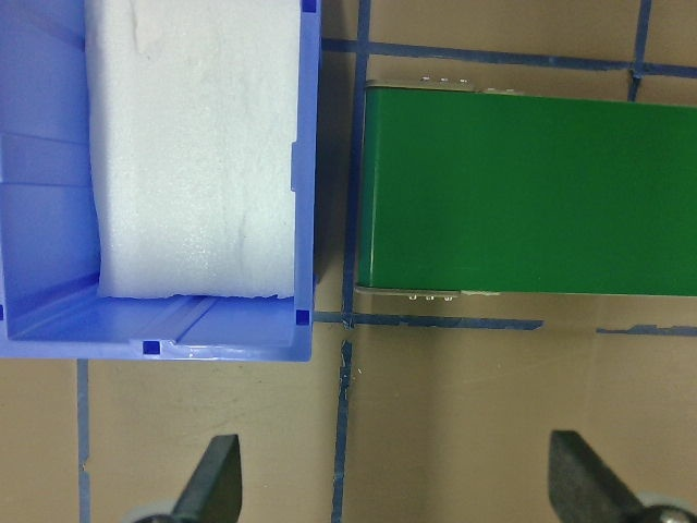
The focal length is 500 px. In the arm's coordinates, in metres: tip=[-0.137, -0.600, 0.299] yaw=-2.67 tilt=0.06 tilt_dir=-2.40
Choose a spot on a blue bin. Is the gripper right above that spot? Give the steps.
Blue bin: pixel (54, 316)
Where the gripper would land: (348, 294)
Gap right in the image ≈ -0.215 m
Gap up in the image ≈ 0.005 m (measured in the arm's xy plane; from this camera angle, the point appears below the landing spot)
Image right, in the arm's axes = (cos(yaw), sin(yaw)) = (cos(-2.67), sin(-2.67)) = (-0.891, -0.454)
Image up, in the arm's axes = (-sin(yaw), cos(yaw)) = (0.454, -0.891)
Move = gap right × image right + gap up × image up = -0.215 × (-0.891, -0.454) + 0.005 × (0.454, -0.891) = (0.194, 0.093) m
Target = tip + move = (-0.137, -0.600) + (0.194, 0.093) = (0.057, -0.507) m
Distance to move = √(0.194² + 0.093²) = 0.215 m
Lined up (within 0.02 m)? 0.215 ≥ 0.02, so no
